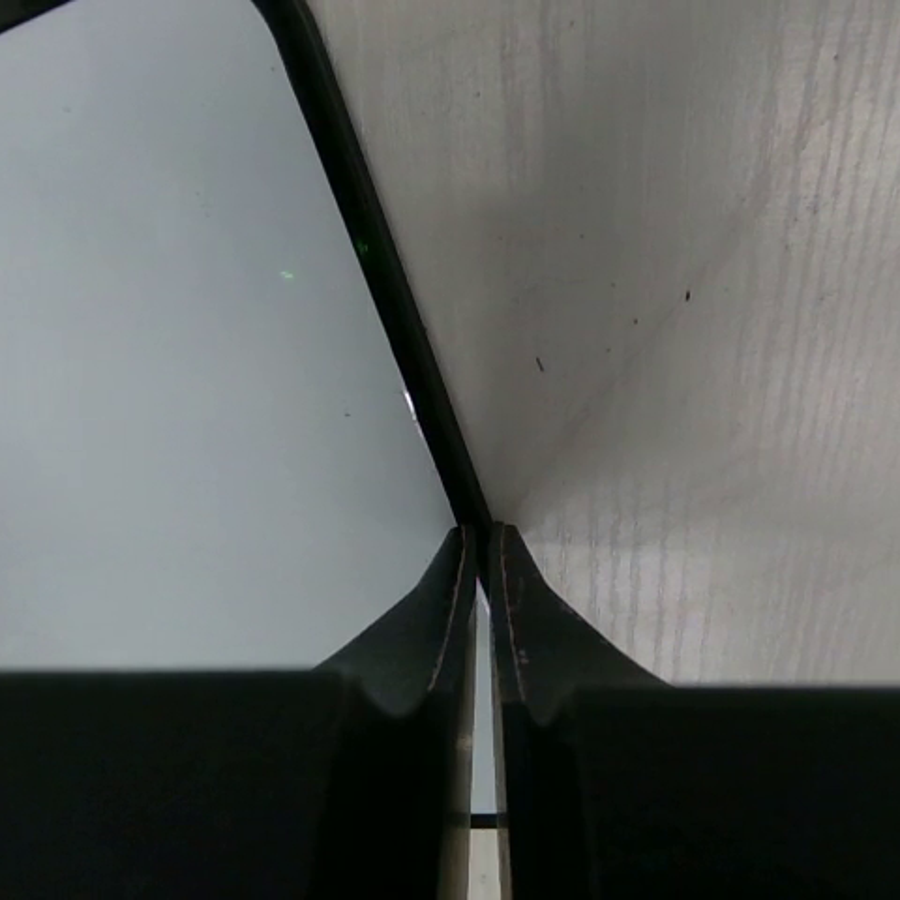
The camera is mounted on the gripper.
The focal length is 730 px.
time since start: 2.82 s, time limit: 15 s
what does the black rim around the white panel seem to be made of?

probably plastic

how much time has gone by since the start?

2.82 s

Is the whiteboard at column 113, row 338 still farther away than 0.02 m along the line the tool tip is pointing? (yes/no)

Yes.

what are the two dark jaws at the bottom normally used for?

gripping and holding things

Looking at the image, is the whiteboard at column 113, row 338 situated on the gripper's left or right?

The lateral correction needed for the whiteboard at column 113, row 338 is to the left.

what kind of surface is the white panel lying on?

a pale, wood-grain surface

